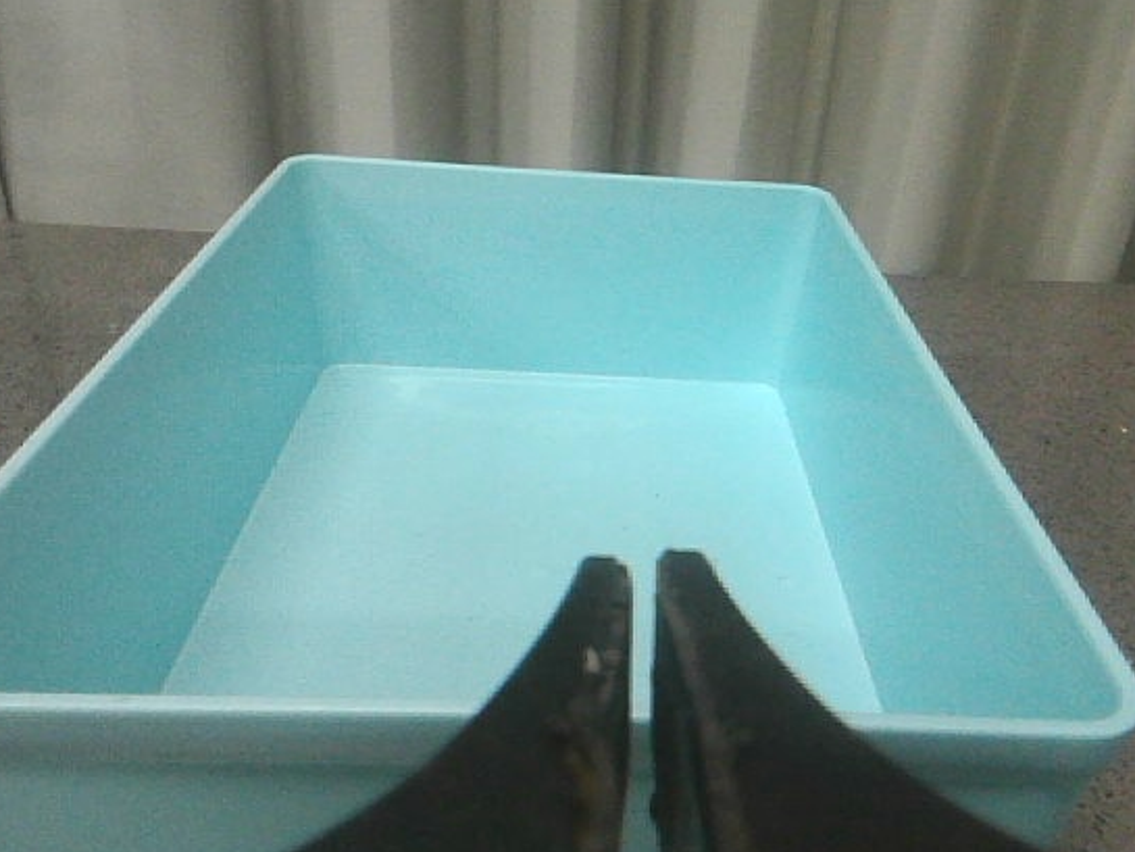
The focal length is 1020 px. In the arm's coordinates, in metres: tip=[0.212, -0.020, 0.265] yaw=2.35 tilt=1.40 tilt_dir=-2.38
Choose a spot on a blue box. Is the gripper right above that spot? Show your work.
Blue box: pixel (298, 521)
Where the gripper would land: below the image
Gap right in the image ≈ -0.103 m
Gap up in the image ≈ 0.221 m
Image right, in the arm's axes = (cos(yaw), sin(yaw)) = (cos(2.35), sin(2.35)) = (-0.703, 0.711)
Image up, in the arm's axes = (-sin(yaw), cos(yaw)) = (-0.711, -0.703)
Move = gap right × image right + gap up × image up = -0.103 × (-0.703, 0.711) + 0.221 × (-0.711, -0.703) = (-0.085, -0.229) m
Goal = tip + move = (0.212, -0.020) + (-0.085, -0.229) = (0.127, -0.249) m
Length of the move = √((-0.085)² + (-0.229)²) = 0.244 m
Lined up (within 0.02 m)? 0.244 ≥ 0.02, so no
